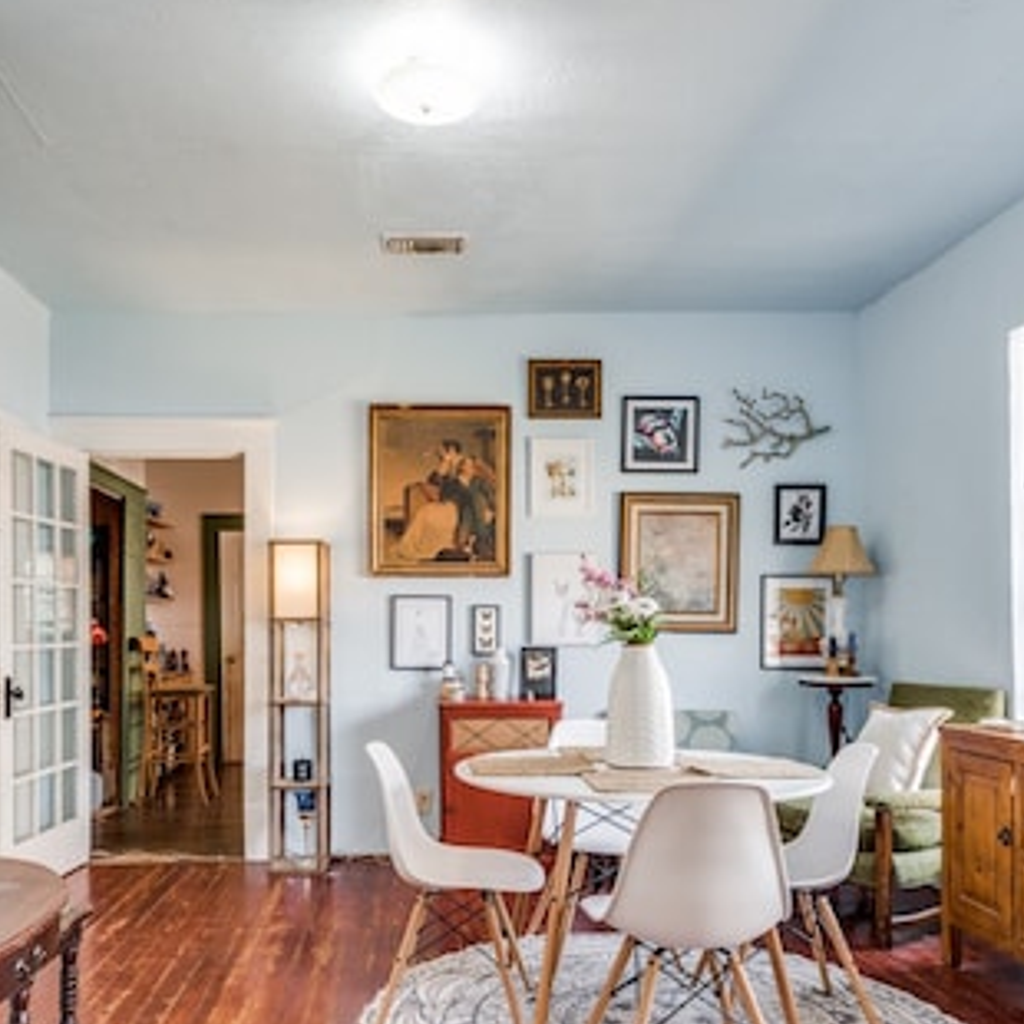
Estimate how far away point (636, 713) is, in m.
2.809
